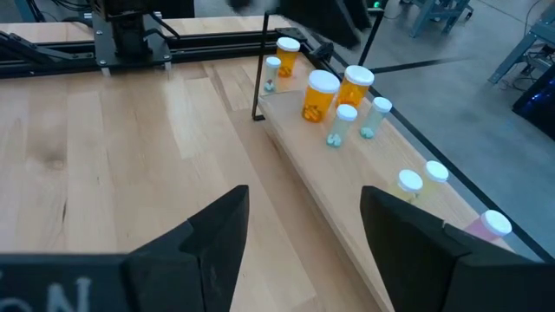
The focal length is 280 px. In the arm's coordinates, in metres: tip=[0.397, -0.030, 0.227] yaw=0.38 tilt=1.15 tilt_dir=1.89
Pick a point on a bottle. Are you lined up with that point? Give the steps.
Bottle: pixel (380, 108)
Where the gripper would land if it went straight down: below the picture
Gap right in the picture ≈ 0.149 m
Gap up in the picture ≈ 0.255 m
Picture right, in the arm's axes = (cos(yaw), sin(yaw)) = (cos(0.38), sin(0.38)) = (0.929, 0.371)
Picture up, in the arm's axes = (-sin(yaw), cos(yaw)) = (-0.371, 0.929)
Move = gap right × picture right + gap up × picture up = 0.149 × (0.929, 0.371) + 0.255 × (-0.371, 0.929) = (0.044, 0.292) m
Goal = tip + move = (0.397, -0.030) + (0.044, 0.292) = (0.441, 0.262) m
Length of the move = √(0.044² + 0.292²) = 0.295 m
Lined up (within 0.02 m)? 0.295 ≥ 0.02, so no
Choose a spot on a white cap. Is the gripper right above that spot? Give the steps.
White cap: pixel (323, 81)
Where the gripper would land if it went straight down: below the picture
Gap right in the picture ≈ 0.069 m
Gap up in the picture ≈ 0.291 m
Picture right, in the arm's axes = (cos(yaw), sin(yaw)) = (cos(0.38), sin(0.38)) = (0.929, 0.371)
Picture up, in the arm's axes = (-sin(yaw), cos(yaw)) = (-0.371, 0.929)
Move = gap right × picture right + gap up × picture up = 0.069 × (0.929, 0.371) + 0.291 × (-0.371, 0.929) = (-0.044, 0.296) m
Goal = tip + move = (0.397, -0.030) + (-0.044, 0.296) = (0.353, 0.266) m
Length of the move = √((-0.044)² + 0.296²) = 0.299 m
Lined up (within 0.02 m)? 0.299 ≥ 0.02, so no
